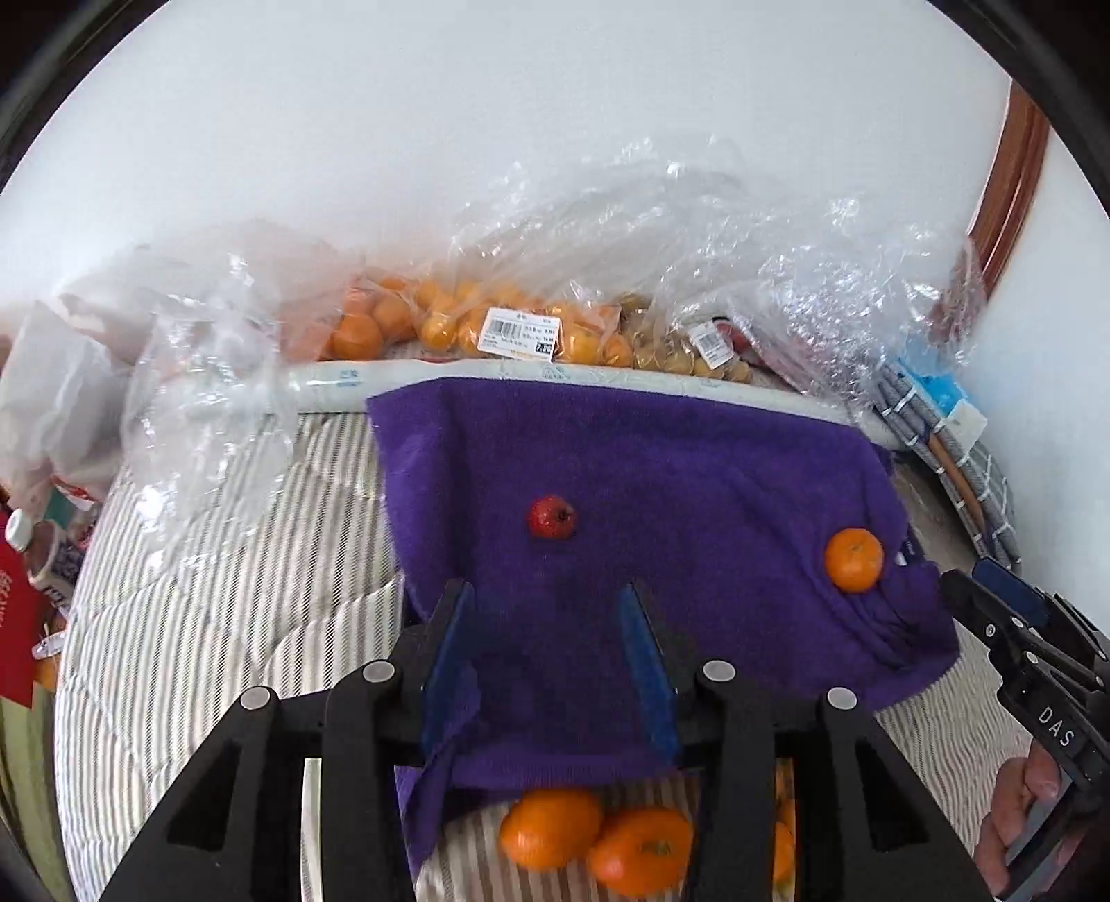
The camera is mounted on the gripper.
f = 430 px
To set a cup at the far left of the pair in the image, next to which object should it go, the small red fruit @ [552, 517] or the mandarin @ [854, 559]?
the small red fruit
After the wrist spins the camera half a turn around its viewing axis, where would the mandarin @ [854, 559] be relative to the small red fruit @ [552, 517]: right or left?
left
